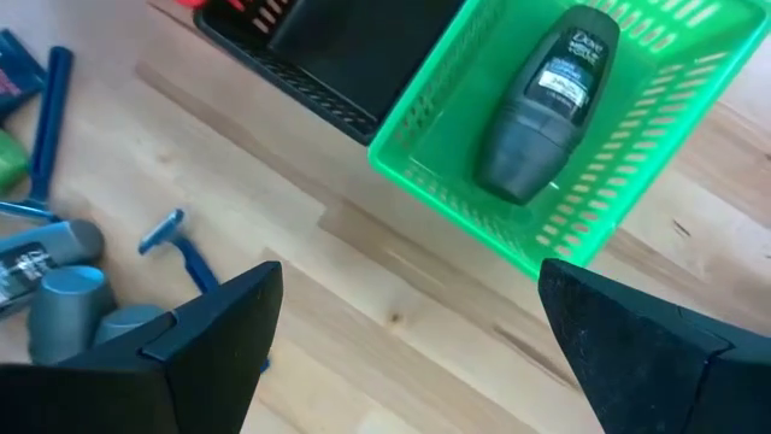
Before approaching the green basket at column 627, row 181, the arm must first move 10.3 cm to the right and 0.7 cm up.
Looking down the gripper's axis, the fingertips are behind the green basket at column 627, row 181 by 8.0 cm.
